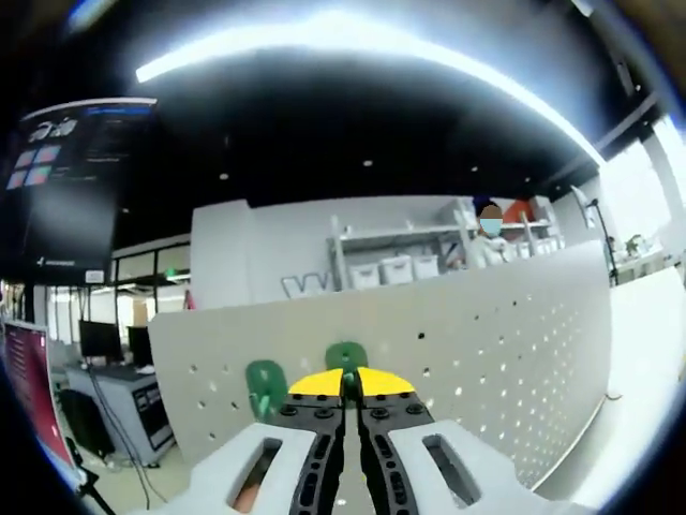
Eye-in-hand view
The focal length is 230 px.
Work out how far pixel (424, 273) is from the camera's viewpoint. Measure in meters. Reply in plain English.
Approximately 2.22 metres.
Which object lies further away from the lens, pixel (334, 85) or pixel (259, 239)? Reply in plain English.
Pixel (259, 239), I'd say.
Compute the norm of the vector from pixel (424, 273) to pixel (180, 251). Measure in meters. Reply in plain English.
I'd say 3.53 metres.
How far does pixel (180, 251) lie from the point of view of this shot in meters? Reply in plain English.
Somewhere near 2.94 metres.
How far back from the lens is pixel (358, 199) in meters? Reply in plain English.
It's 3.02 metres away.
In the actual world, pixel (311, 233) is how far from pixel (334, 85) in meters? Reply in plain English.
Somewhere around 1.77 metres.
